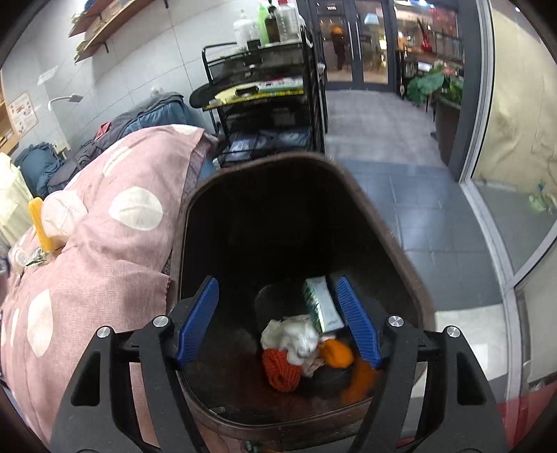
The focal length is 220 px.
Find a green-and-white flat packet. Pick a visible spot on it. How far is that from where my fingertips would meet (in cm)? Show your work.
Where the fingertips would meet: pixel (281, 284), depth: about 12.9 cm
Green-and-white flat packet: pixel (322, 307), depth: about 38.9 cm
Ahead = object depth - fingertip depth = 38.9 - 12.9 = 26.0 cm
Right of the fingertips: about 8.2 cm
Down from the fingertips: about 12.2 cm
Total distance = sqrt(ahead^2 + right^2 + down^2) = sqrt(26.0^2 + 8.2^2 + 12.2^2) = 29.9 cm
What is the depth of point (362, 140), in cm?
186.7
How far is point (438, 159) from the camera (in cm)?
149.6
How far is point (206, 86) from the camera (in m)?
0.915
